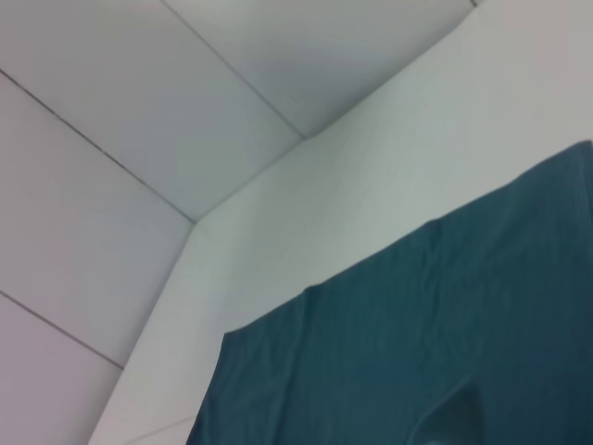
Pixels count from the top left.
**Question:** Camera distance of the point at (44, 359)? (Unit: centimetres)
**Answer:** 102.0 centimetres

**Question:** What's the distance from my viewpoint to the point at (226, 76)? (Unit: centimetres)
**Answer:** 105.9 centimetres

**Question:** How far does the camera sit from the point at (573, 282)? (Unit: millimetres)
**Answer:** 411 millimetres

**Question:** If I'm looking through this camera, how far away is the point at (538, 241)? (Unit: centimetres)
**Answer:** 46.0 centimetres

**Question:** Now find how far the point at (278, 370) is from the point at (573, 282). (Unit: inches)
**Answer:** 13.7 inches

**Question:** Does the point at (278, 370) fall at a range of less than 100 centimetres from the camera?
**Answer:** yes

